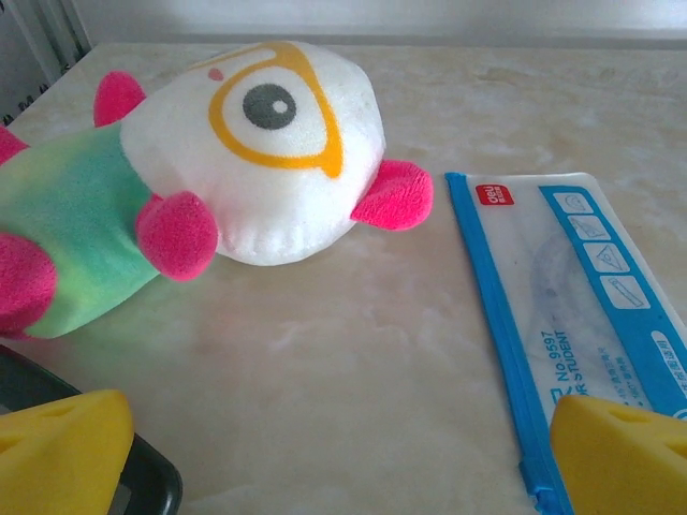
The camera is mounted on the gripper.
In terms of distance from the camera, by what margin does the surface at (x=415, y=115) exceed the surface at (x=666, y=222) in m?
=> Depth difference is 0.076 metres.
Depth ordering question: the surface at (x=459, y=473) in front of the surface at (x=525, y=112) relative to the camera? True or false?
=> true
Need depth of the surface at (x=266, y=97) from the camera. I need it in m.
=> Roughly 0.161 metres from the viewpoint.
